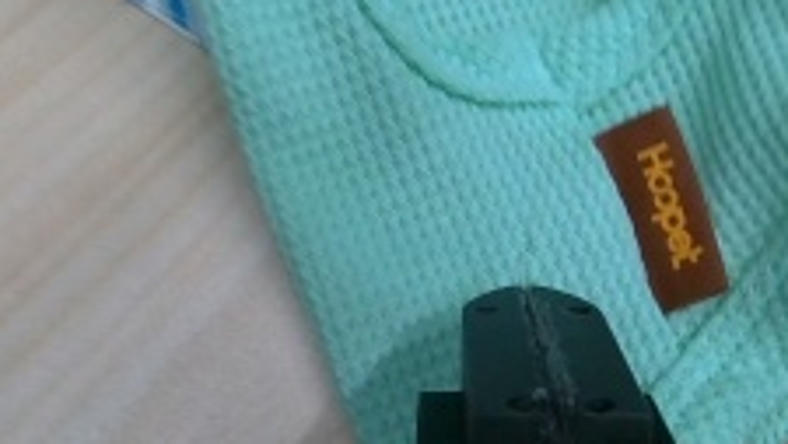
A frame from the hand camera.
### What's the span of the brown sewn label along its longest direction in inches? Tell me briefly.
close to 1.3 in

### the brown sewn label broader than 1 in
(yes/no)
No

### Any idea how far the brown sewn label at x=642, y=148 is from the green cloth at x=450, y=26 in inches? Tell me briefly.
The distance is about 1.6 in.

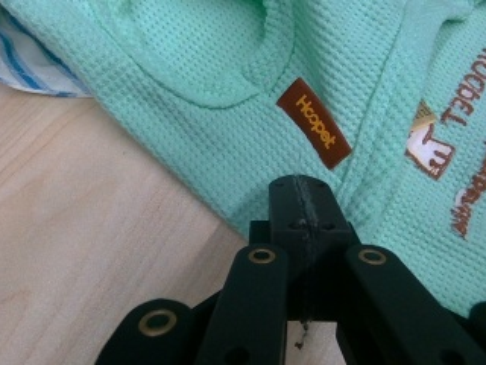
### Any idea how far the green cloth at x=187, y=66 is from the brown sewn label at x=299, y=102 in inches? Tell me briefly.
The distance is about 1.8 in.

